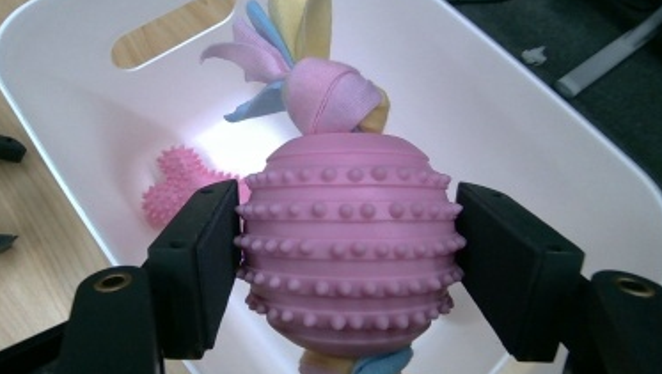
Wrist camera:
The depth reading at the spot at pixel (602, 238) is 0.184 m.
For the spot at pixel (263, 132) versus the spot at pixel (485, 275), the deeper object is the spot at pixel (263, 132).
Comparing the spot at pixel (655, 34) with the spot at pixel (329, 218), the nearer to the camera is the spot at pixel (329, 218).
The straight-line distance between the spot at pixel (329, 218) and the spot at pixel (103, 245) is 0.091 m.
